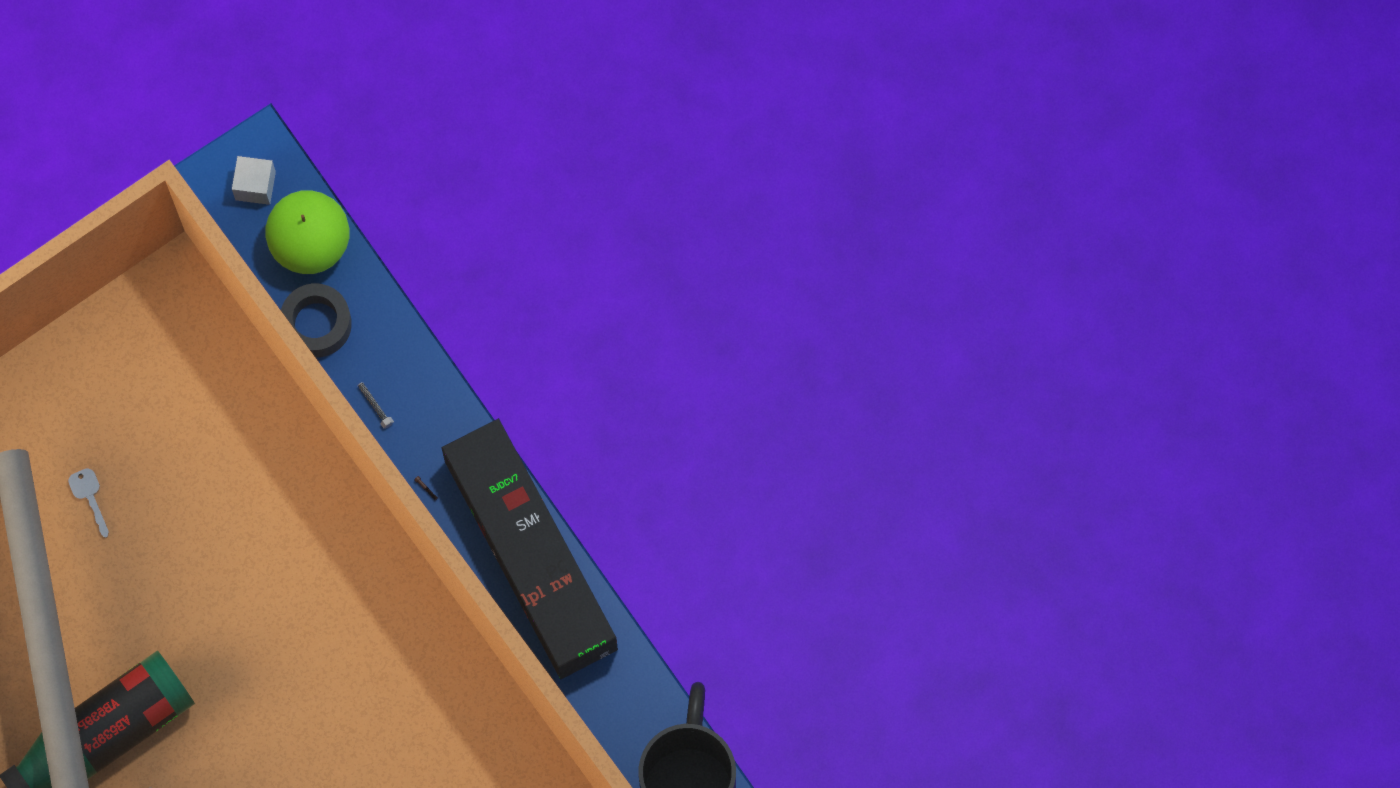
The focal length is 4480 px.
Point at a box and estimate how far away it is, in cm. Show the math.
Position in the image: (529, 548)
Edge pixels: (469, 433), (590, 663)
Size in pixels = √((590 - 469)² + (663 - 433)²) = 260 px
Real size ≈ 18.6 cm
Distance = focal length · real size / size in pixels = 4480 · 18.6 / 260 = 320.5 cm
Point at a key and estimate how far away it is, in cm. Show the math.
Position in the image: (88, 492)
Edge pixels: (79, 471), (105, 537)
Size in pixels = √((105 - 79)² + (537 - 471)²) = 71 px
Real size ≈ 5.2 cm
Distance = focal length · real size / size in pixels = 4480 · 5.2 / 71 = 328.1 cm
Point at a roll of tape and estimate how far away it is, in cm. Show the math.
Position in the image: (328, 299)
Edge pixels: (300, 287), (342, 345)
Size in pixels = √((342 - 300)² + (345 - 287)²) = 72 px
Real size ≈ 5.3 cm
Distance = focal length · real size / size in pixels = 4480 · 5.3 / 72 = 329.8 cm
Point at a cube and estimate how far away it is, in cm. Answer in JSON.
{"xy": [253, 180], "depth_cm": 325.0}
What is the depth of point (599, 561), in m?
4.052
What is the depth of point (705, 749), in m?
3.143
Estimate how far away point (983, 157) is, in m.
4.154
